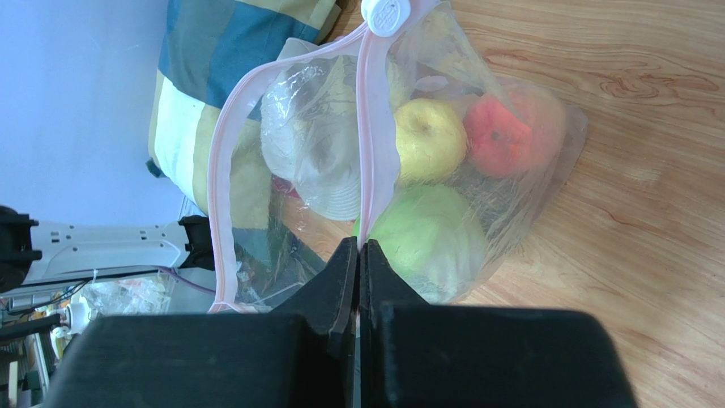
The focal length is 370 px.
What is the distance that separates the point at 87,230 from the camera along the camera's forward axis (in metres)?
0.496

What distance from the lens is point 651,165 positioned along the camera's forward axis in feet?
1.066

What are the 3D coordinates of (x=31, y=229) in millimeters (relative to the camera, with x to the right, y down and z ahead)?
(-405, 33, 449)

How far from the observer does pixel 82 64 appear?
2.208 ft

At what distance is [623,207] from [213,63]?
557 mm

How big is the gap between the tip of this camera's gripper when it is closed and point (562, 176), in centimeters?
30.4

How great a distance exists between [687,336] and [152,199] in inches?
37.88

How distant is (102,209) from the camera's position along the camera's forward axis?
2.672 feet

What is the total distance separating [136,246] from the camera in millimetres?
532

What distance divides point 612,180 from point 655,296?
11.0 centimetres

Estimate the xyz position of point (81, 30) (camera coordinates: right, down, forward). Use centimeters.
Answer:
(-49.7, -30.9, 65.0)

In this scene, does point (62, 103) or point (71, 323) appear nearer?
point (62, 103)

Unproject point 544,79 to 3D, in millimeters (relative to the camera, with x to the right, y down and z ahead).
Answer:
(198, -131, 385)

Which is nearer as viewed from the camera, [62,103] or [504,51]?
[504,51]

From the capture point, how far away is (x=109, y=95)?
0.720 meters

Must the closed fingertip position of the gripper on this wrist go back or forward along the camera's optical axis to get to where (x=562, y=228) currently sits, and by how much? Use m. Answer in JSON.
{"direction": "forward", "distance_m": 0.221}

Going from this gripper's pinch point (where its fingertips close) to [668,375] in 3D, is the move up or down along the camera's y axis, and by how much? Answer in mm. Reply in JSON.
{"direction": "down", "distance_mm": 134}

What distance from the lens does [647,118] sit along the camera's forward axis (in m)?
0.327

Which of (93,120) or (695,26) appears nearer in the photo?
(695,26)

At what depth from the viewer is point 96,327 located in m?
0.034

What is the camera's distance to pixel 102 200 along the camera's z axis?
805 mm

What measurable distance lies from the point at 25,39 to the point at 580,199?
34.07 inches

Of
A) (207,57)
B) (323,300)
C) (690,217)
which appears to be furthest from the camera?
(207,57)

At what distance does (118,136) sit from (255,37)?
43.9 centimetres

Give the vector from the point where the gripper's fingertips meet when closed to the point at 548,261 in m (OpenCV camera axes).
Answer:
(0.200, 0.044, 0.230)

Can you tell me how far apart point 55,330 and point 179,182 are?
1.132m

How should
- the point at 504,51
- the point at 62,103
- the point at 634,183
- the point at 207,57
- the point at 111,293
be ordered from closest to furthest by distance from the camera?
the point at 634,183 → the point at 504,51 → the point at 207,57 → the point at 62,103 → the point at 111,293
